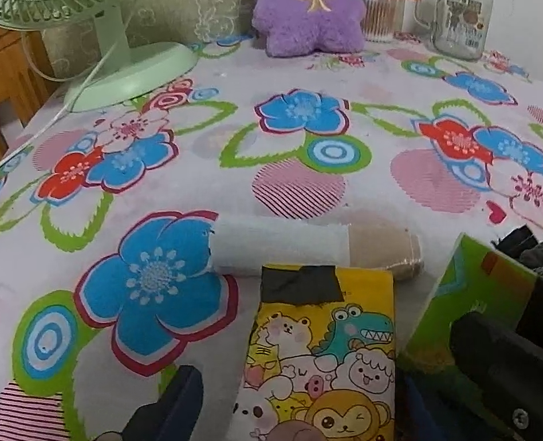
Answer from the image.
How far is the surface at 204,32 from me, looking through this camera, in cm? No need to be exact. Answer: 48 centimetres.
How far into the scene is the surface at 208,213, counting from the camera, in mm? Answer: 196 millimetres.
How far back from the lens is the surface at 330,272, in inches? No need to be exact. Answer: 5 inches.
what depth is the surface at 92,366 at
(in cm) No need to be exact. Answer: 13 centimetres.
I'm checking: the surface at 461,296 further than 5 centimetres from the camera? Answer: Yes.
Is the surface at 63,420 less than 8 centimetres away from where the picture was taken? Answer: No.
